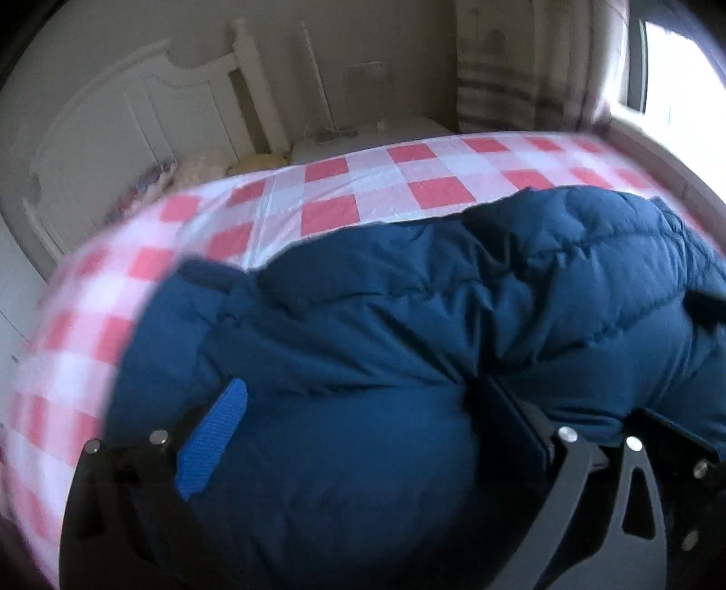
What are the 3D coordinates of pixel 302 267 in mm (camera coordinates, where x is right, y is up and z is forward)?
(-32, 17, 148)

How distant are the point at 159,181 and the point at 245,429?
917 millimetres

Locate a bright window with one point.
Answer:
(681, 68)

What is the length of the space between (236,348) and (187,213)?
32.9 centimetres

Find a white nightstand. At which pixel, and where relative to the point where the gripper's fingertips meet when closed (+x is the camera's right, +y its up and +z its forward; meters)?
(385, 131), offset (0.078, 0.595, 0.685)

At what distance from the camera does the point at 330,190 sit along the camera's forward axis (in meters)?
0.30

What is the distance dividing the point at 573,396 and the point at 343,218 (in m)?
0.23

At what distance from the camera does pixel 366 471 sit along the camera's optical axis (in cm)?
8.0

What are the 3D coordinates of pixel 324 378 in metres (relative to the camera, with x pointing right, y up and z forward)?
(-0.015, -0.032, 0.107)

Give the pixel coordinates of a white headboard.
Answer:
[112, 119]

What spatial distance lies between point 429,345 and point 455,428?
0.111 feet

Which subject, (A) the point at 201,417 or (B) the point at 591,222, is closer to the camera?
(A) the point at 201,417

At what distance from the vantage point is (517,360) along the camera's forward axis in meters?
0.09

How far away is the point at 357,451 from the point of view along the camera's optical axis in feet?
0.28

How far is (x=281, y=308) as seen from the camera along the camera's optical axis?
0.448 ft

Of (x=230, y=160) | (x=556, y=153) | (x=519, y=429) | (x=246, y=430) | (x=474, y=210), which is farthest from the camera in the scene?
(x=230, y=160)

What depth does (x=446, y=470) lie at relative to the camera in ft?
0.26

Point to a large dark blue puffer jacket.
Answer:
(407, 317)

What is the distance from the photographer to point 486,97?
0.62 metres

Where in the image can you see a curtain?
(499,68)

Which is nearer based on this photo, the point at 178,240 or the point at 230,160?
the point at 178,240

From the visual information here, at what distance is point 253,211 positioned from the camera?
0.31m
